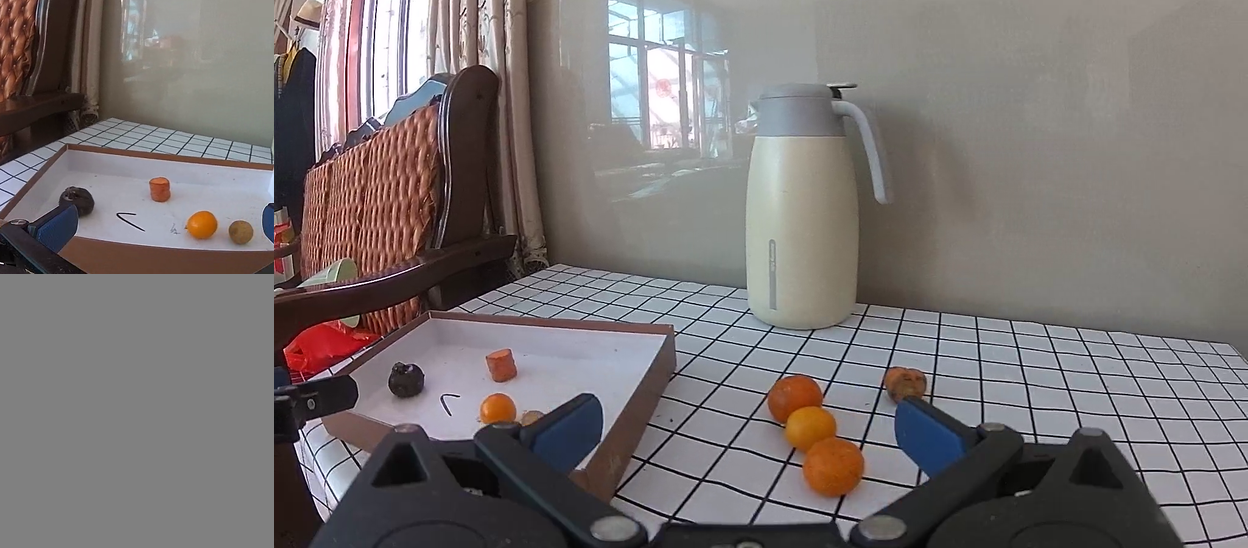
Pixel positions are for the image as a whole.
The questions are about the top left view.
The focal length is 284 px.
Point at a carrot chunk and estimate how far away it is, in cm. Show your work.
Position in the image: (160, 189)
Endpoints: (158, 177), (161, 202)
Apparent span = sqrt((161 - 158)^2 + (202 - 177)^2) = 25 px
Actual span ≈ 3.4 cm
Depth = focal length * actual span / apparent span = 284 * 3.4 / 25 = 38.6 cm
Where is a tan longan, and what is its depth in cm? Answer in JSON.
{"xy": [240, 231], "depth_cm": 29.3}
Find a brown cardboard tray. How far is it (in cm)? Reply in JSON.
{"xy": [171, 262], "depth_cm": 22.6}
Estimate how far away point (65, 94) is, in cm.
66.2
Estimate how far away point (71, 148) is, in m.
0.42
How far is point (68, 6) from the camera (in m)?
0.65
